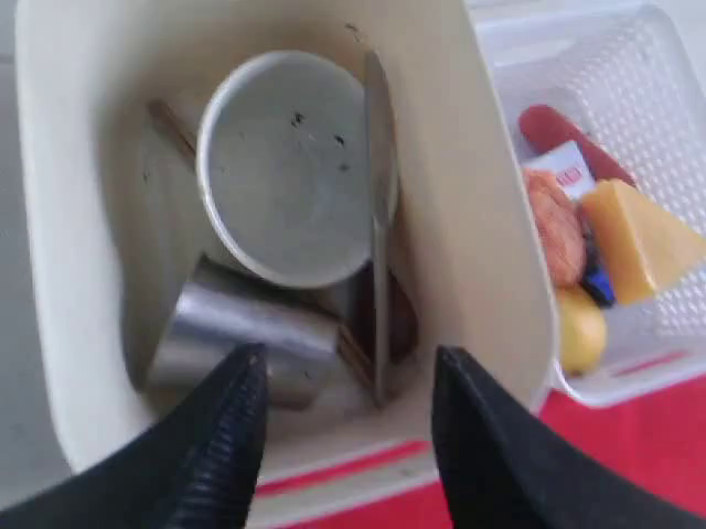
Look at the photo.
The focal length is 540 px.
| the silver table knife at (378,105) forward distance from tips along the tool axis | 22 centimeters |
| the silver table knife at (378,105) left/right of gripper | Right |
